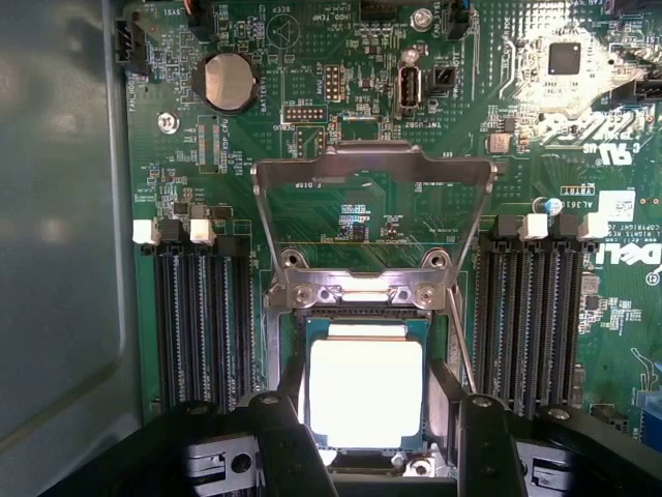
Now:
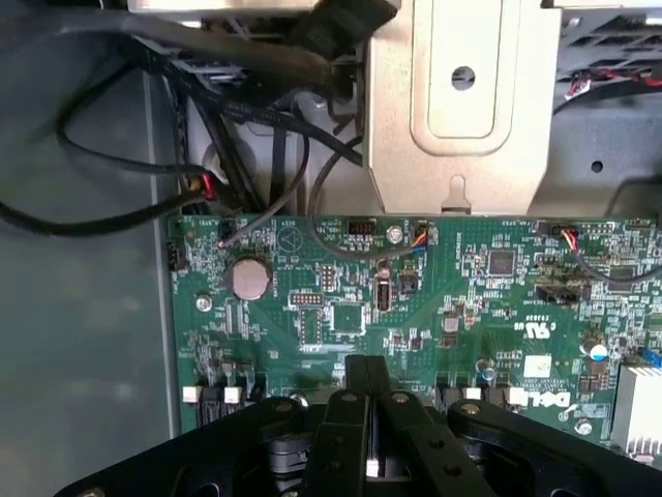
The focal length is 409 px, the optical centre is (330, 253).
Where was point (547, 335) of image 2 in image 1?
[628, 161]
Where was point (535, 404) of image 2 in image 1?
[614, 261]
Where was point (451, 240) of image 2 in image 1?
[497, 28]
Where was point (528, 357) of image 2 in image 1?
[602, 193]
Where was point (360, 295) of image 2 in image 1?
[376, 106]
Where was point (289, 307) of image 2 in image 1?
[281, 125]
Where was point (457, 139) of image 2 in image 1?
out of view
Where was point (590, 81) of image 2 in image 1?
out of view
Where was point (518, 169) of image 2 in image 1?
out of view
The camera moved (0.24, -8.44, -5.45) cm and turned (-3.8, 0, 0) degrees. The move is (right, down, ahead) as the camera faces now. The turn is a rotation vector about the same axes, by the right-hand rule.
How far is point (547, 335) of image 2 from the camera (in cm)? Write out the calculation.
Match in image 1: (628, 161)
Lens distortion: small
Corrected for the turn = (628, 161) rotated by (3.8, 0, 0) degrees = (633, 132)
Parallax in y = 132 - 335 = -203 px
Pixels from centre = 132 - 253 = -121 px
Depth = (focal length * move down - pixels from centre * move ahead) / parallax = (409 * (-8.44) - (-121) * (-5.45)) / (-203) = (-3451.96 - 659.45) / (-203) = -4111.41 / (-203) = 20.3 cm
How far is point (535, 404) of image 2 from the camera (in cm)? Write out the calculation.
Match in image 1: (614, 261)
Lens distortion: small
Corrected for the turn = (614, 261) rotated by (3.8, 0, 0) degrees = (614, 234)
Parallax in y = 234 - 404 = -170 px
Pixels from centre = 234 - 253 = -19 px
Depth = (focal length * move down - pixels from centre * move ahead) / parallax = (409 * (-8.44) - (-19) * (-5.45)) / (-170) = (-3451.96 - 103.55) / (-170) = -3555.51 / (-170) = 20.9 cm
